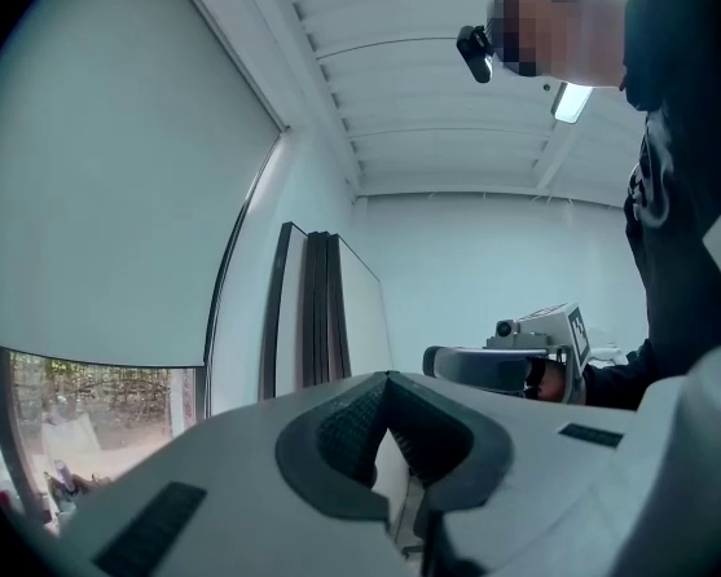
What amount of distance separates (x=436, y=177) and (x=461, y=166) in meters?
0.282

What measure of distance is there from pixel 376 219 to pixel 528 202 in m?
1.709

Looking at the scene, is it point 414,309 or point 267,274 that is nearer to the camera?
point 267,274

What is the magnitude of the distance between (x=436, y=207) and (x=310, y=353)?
1.823 meters

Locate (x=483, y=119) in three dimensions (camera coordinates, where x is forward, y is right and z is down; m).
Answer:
(1.063, 0.950, -1.361)

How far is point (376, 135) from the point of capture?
4.733 ft

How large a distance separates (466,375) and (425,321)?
62.26 inches

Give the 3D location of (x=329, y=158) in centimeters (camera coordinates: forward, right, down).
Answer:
(146.8, -28.4, -109.9)

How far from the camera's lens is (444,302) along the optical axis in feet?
5.231

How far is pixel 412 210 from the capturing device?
6.295 ft

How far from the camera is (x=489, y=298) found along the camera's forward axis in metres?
1.483

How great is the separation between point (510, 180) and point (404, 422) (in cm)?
237.1

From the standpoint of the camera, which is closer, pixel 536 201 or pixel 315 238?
pixel 315 238

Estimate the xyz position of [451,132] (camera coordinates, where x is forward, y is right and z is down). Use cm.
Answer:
(126.2, 73.8, -132.7)

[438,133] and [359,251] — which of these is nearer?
[438,133]

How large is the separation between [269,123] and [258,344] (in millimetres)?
1412

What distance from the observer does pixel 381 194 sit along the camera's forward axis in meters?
2.005

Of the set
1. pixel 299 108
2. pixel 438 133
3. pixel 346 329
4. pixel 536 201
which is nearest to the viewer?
pixel 346 329

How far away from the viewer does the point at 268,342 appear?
2.734 feet

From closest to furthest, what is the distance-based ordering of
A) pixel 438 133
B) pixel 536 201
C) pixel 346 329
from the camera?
pixel 346 329, pixel 438 133, pixel 536 201

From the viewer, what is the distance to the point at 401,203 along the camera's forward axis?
1.976 meters

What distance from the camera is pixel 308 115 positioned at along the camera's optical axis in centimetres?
109.5

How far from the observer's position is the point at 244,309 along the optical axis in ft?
2.783
